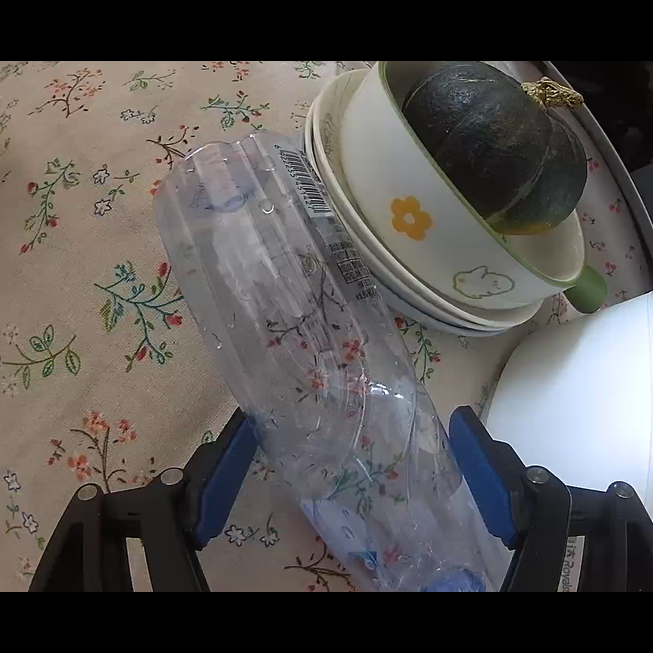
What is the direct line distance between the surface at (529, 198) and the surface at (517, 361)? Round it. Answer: 4 in
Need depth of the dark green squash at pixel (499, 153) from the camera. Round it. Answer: 4 in
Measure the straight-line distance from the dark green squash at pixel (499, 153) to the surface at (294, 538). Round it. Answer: 7 in
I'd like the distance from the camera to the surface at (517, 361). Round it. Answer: 7 in
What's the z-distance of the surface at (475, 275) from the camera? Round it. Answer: 4 in
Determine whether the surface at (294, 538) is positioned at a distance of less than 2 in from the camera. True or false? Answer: false
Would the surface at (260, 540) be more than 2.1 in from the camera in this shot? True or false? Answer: true
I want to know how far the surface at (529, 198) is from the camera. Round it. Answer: 4 in
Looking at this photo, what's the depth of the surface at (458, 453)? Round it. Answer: 4 in
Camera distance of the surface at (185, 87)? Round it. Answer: 5 in
